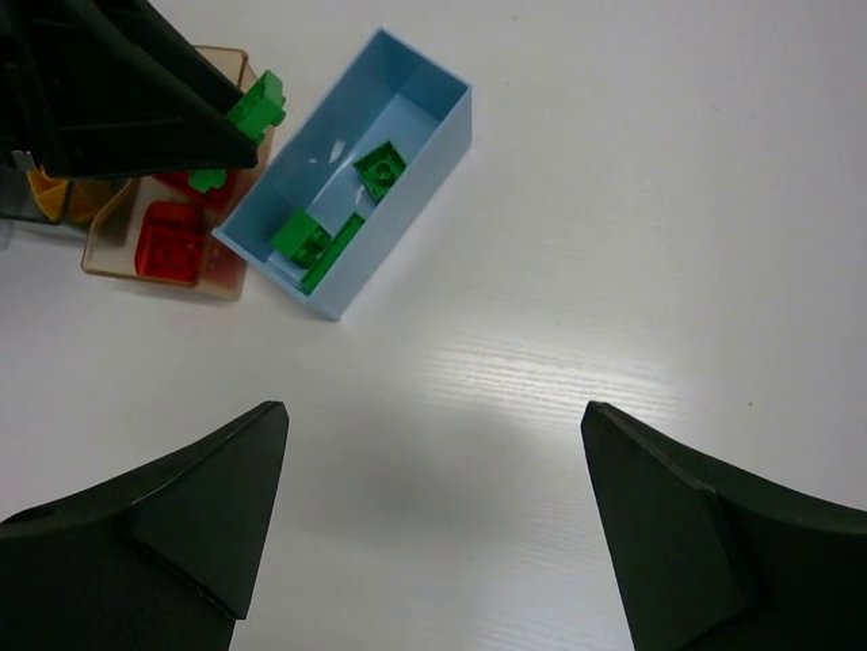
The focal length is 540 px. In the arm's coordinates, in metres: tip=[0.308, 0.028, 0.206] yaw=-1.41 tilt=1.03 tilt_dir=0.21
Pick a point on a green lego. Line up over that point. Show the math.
Green lego: pixel (381, 168)
Going straight down, the gripper lands at: (463, 417)
Offset right in the picture ~ -0.054 m
Offset up in the picture ~ 0.171 m
Picture right, in the arm's axes = (cos(yaw), sin(yaw)) = (cos(-1.41), sin(-1.41)) = (0.160, -0.987)
Picture up, in the arm's axes = (-sin(yaw), cos(yaw)) = (0.987, 0.160)
Move = offset right * picture right + offset up * picture up = -0.054 * (0.160, -0.987) + 0.171 * (0.987, 0.160) = (0.160, 0.081) m
Goal = tip + move = (0.308, 0.028) + (0.160, 0.081) = (0.468, 0.109) m
Distance to move = sqrt(0.160**2 + 0.081**2) = 0.179 m
Lined up before moving (within 0.02 m)? 0.179 >= 0.02, so no
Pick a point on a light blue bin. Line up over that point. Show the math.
Light blue bin: pixel (393, 95)
Going straight down, the gripper lands at: (463, 417)
Offset right in the picture ~ -0.049 m
Offset up in the picture ~ 0.236 m
Picture right, in the arm's axes = (cos(yaw), sin(yaw)) = (cos(-1.41), sin(-1.41)) = (0.160, -0.987)
Picture up, in the arm's axes = (-sin(yaw), cos(yaw)) = (0.987, 0.160)
Move = offset right * picture right + offset up * picture up = -0.049 * (0.160, -0.987) + 0.236 * (0.987, 0.160) = (0.225, 0.086) m
Goal = tip + move = (0.308, 0.028) + (0.225, 0.086) = (0.533, 0.114) m
Distance to move = sqrt(0.225**2 + 0.086**2) = 0.241 m
Lined up before moving (within 0.02 m)? 0.241 >= 0.02, so no
